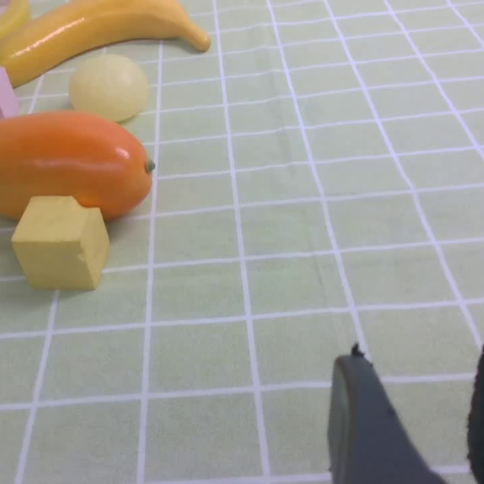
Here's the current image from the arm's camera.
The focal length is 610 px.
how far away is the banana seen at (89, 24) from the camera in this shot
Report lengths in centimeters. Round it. Approximately 49 cm.
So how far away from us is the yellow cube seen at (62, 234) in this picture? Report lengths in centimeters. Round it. Approximately 29 cm.
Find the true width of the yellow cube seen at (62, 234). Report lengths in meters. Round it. Approximately 0.05 m.
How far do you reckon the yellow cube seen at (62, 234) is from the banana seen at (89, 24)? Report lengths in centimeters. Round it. Approximately 26 cm.
